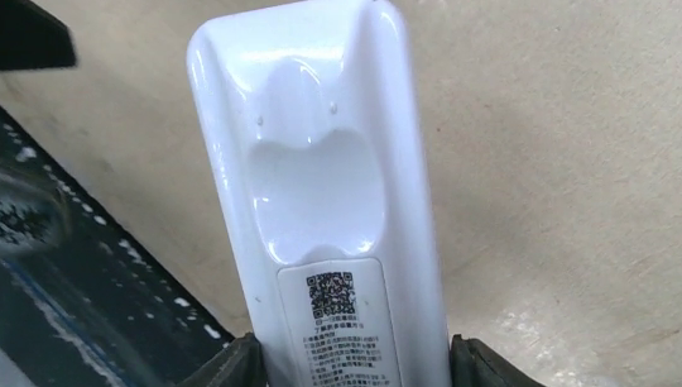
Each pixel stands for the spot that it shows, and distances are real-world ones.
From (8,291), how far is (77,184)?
0.08m

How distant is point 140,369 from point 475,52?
219mm

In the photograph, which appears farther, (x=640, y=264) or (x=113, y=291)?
(x=113, y=291)

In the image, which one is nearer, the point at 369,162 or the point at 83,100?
the point at 369,162

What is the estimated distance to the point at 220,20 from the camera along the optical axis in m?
0.12

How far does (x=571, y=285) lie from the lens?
0.20 meters

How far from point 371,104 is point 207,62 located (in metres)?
0.04

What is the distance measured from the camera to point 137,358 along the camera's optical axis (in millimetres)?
277

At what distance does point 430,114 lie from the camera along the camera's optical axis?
208 millimetres

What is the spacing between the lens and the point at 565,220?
195 millimetres

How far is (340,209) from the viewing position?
119 millimetres

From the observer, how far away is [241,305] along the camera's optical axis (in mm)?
253

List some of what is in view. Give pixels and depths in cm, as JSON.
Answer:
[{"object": "slim white plastic remote control", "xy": [322, 220], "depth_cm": 12.0}]

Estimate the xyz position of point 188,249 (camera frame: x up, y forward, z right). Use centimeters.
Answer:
(-2.7, 25.9, -7.1)

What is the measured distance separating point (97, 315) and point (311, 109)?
0.720 feet

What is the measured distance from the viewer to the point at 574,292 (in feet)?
0.65

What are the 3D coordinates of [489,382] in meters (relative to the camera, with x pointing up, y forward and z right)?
(-0.036, 0.101, 0.028)

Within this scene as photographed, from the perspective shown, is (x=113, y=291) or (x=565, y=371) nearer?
(x=565, y=371)
